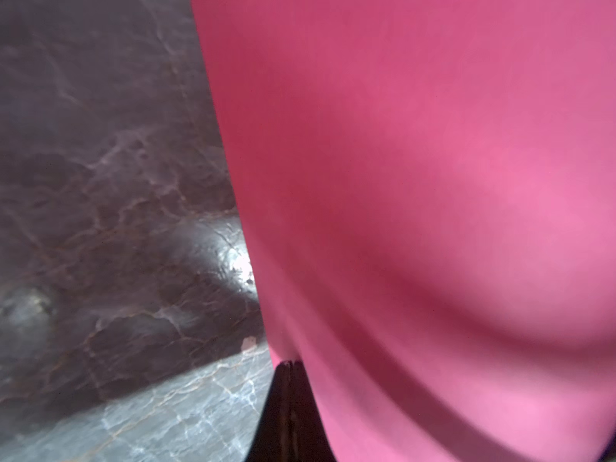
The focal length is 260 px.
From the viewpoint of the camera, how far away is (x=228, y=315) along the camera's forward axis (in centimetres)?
9.2

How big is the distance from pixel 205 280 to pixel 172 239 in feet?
0.06

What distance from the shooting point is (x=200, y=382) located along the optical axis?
0.312 ft

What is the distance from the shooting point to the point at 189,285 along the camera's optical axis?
3.14 inches

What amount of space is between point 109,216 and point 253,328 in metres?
0.06

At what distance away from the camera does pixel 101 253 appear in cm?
6.4

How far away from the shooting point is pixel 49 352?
0.07 meters

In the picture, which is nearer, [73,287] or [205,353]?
[73,287]

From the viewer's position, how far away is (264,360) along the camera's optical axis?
0.11 meters

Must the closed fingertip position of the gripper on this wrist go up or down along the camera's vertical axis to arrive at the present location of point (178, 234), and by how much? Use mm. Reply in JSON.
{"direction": "up", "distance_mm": 49}

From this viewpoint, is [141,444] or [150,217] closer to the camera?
[150,217]

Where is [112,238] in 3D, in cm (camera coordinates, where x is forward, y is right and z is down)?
(6.4, -5.1, 0.2)

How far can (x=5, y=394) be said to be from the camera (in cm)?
6.2

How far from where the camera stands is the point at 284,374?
0.09m

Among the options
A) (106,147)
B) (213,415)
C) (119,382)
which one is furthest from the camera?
(213,415)

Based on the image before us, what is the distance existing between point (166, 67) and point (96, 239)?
0.143 ft

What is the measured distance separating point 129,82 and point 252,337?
0.09 meters

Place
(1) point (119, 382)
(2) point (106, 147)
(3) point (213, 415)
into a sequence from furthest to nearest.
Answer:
(3) point (213, 415), (1) point (119, 382), (2) point (106, 147)

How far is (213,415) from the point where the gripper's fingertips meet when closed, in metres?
0.04

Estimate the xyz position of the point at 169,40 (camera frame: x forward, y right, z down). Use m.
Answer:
(0.058, -0.032, -0.041)

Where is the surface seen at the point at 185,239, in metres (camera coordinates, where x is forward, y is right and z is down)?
(0.074, -0.036, 0.002)

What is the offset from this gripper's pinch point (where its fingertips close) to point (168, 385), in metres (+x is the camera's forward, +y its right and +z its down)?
(-0.007, -0.042, 0.001)

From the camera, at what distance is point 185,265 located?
0.253ft

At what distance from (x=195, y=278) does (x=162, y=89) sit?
0.166ft

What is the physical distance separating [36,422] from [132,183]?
7.1cm
